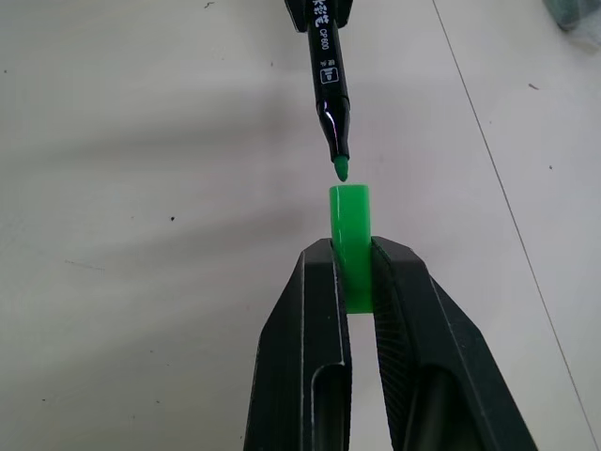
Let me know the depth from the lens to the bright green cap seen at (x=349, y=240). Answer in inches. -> 3.7 in
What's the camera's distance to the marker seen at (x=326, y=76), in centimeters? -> 13.8 cm
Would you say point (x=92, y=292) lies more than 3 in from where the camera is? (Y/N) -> Y
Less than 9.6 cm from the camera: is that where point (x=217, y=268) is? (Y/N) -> N
